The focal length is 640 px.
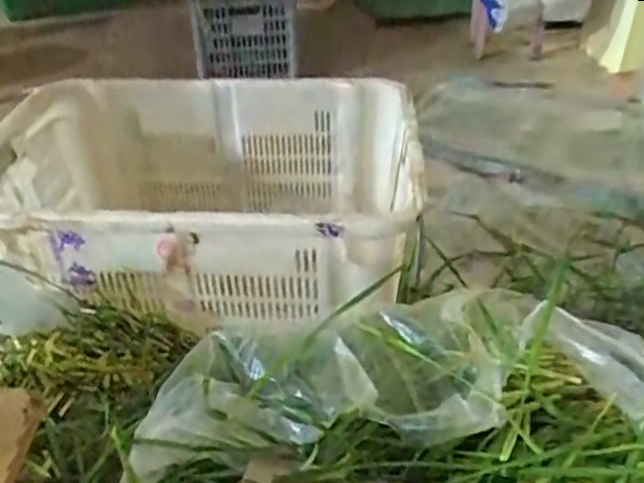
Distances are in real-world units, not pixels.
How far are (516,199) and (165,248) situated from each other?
3.224ft

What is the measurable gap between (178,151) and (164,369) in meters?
0.494

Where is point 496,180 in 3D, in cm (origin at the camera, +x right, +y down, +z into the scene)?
(43.5, -15.4, 161.6)

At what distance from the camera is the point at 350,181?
4.040 feet

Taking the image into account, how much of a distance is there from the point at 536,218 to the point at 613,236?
16.9 centimetres

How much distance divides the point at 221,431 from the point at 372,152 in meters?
0.645

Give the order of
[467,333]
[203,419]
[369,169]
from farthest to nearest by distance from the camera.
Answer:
[369,169]
[467,333]
[203,419]

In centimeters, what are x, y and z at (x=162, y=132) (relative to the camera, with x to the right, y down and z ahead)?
(-29.1, -19.9, 116.9)

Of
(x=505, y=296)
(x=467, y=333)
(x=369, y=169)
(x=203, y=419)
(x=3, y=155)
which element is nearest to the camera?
(x=203, y=419)

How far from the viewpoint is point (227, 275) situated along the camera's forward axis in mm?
875

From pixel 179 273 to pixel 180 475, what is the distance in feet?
1.107

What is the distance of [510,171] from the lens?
1660 millimetres

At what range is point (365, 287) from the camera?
34.62 inches

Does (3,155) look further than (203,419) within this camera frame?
Yes

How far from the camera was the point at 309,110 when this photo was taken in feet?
3.672

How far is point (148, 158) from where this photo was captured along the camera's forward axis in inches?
47.75

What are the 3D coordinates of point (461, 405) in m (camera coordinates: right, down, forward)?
(0.135, 0.159, 0.626)

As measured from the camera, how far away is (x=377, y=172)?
1.159 meters

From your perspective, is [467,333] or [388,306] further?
[388,306]

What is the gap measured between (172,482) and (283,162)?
28.68 inches

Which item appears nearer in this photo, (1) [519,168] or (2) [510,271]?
(2) [510,271]

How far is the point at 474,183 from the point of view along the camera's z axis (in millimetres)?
1610

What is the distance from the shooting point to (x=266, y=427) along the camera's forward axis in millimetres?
650
